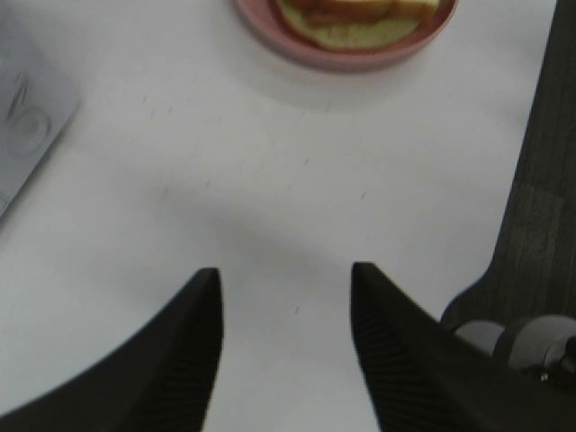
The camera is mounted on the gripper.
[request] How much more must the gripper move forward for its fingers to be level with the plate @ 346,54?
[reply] about 11.2 in
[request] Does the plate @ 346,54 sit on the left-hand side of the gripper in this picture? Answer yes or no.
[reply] no
